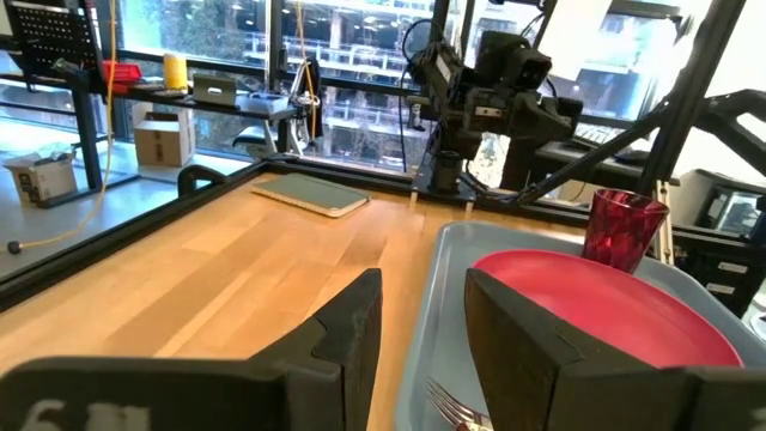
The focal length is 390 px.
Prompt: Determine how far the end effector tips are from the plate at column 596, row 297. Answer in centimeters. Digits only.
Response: 41.5

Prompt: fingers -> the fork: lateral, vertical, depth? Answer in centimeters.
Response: right by 3.7, down by 18.2, forward by 13.4

